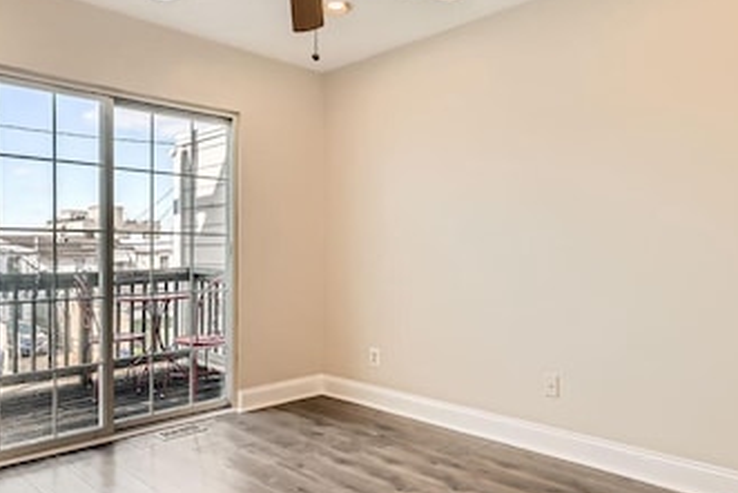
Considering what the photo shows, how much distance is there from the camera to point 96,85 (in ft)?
10.2

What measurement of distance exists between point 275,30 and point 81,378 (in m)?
2.39

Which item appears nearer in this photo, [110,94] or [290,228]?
[110,94]

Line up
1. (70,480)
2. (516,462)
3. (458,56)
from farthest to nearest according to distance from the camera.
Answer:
(458,56) → (516,462) → (70,480)

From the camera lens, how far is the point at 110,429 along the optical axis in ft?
10.4

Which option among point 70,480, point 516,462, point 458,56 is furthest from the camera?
point 458,56

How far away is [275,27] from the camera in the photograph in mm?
3471

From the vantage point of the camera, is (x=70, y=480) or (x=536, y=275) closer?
(x=70, y=480)

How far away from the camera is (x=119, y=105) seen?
10.7 feet

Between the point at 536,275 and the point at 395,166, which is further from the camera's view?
the point at 395,166

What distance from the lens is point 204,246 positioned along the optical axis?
3.82m

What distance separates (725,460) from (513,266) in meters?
1.30

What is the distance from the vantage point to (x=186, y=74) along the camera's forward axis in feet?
11.6

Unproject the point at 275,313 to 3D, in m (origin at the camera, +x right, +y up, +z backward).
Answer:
(-0.70, -0.48, -4.05)

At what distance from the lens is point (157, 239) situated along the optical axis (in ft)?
11.6

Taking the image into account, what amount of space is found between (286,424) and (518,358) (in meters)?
1.47

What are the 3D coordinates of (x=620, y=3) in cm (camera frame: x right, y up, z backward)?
(122, 121, -300)

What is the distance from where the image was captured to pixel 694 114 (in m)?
2.79

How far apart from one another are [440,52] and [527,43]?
593mm

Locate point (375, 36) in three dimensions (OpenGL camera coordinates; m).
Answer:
(0.02, 1.35, -3.73)

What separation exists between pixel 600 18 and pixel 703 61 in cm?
55

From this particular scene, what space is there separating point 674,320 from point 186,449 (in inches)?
101

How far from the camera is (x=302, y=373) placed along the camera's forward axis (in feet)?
13.9
